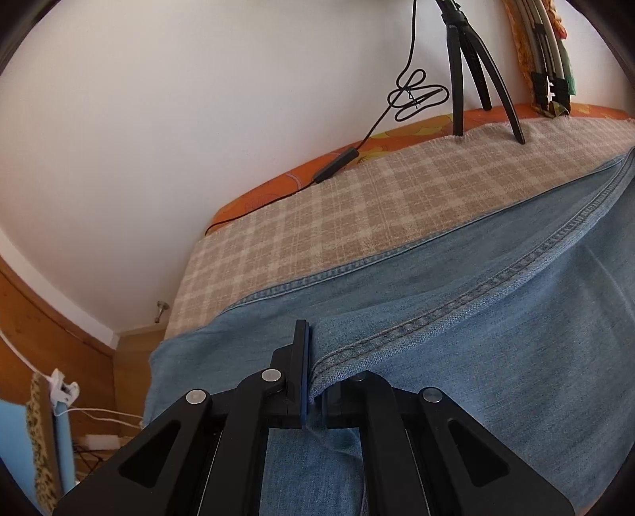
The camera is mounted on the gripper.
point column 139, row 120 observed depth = 0.284 metres
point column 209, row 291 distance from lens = 0.269 metres
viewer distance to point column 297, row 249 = 0.238 metres
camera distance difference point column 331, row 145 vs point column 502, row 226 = 0.219 metres
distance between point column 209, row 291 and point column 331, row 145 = 0.282 metres
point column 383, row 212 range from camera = 0.210 metres
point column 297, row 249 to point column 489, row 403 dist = 0.206 metres
